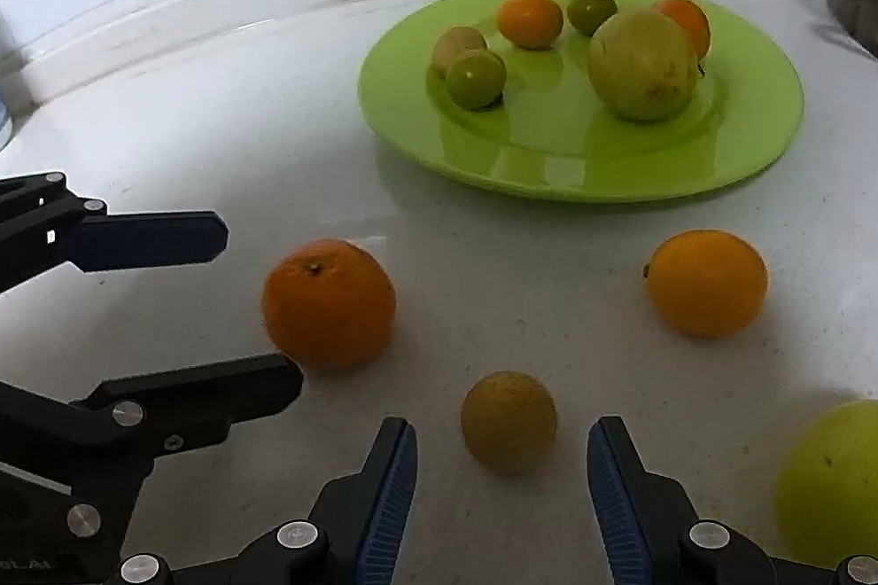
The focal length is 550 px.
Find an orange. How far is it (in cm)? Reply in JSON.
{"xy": [328, 300], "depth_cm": 15.0}
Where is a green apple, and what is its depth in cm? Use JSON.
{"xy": [870, 477], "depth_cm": 9.3}
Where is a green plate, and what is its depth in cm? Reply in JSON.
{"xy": [549, 144], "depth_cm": 22.8}
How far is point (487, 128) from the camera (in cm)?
23.9
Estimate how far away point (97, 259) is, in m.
0.138
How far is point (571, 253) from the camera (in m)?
0.196
